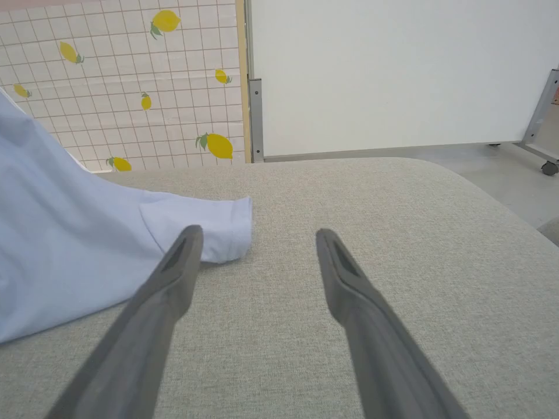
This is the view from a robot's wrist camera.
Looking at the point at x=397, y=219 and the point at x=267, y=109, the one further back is the point at x=267, y=109.
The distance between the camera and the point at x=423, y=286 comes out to 25.0 cm.
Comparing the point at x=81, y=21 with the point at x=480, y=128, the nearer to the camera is the point at x=81, y=21.
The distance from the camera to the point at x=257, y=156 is 114.1 cm.
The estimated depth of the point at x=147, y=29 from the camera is 71.7 cm.
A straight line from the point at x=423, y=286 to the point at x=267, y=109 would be 94.7 cm long.
